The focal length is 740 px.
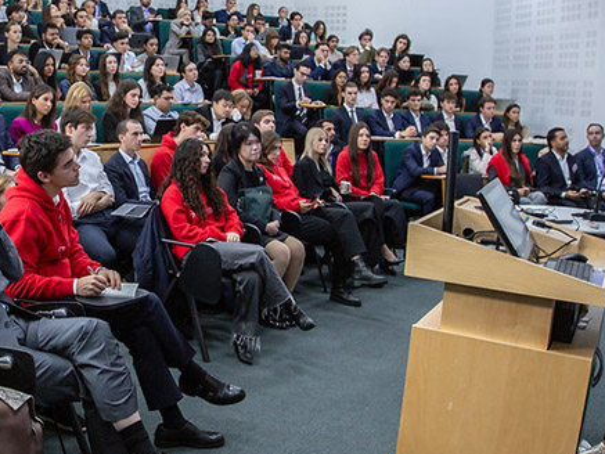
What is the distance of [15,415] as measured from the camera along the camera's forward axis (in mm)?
2143

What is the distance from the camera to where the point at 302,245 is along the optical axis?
4.82m

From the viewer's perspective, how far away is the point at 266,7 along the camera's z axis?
592 inches

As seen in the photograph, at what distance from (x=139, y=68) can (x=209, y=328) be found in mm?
6077

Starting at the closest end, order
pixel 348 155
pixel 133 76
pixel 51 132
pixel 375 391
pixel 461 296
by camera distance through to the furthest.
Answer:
pixel 461 296
pixel 51 132
pixel 375 391
pixel 348 155
pixel 133 76

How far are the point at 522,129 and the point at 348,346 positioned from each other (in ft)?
16.1

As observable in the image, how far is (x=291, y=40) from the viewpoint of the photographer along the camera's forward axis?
12.8m

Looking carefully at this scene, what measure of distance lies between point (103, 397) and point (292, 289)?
249 centimetres

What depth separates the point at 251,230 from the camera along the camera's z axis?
4.55 m

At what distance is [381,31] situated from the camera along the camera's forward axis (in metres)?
13.9

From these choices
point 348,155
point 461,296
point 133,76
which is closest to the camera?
point 461,296

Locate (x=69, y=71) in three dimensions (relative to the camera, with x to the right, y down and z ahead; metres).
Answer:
(-2.19, -1.46, 6.77)

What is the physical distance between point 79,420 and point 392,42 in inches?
467

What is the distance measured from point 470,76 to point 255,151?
8596 mm

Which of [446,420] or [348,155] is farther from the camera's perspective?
[348,155]

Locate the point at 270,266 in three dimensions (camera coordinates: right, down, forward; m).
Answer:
(-0.18, 0.22, 4.12)

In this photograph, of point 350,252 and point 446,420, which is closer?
point 446,420

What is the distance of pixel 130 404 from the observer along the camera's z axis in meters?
2.51

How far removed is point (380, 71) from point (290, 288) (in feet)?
23.2

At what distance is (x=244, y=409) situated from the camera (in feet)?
11.0

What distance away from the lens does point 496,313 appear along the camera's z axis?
2258mm

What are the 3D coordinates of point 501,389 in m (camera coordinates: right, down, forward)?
(0.59, 0.48, 2.24)

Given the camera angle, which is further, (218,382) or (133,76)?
(133,76)
